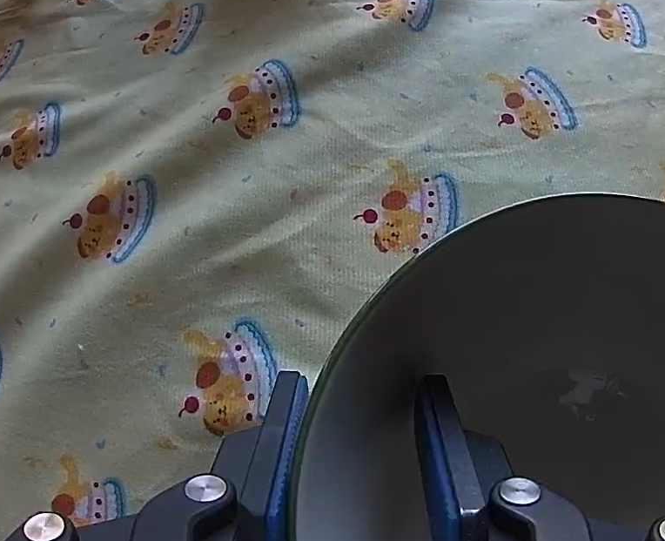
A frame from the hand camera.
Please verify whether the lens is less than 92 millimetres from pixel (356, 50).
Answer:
Nope.
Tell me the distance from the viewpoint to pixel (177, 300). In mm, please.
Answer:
182
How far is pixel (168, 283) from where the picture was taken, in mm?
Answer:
184
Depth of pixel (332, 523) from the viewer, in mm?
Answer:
89
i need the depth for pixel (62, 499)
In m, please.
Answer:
0.157
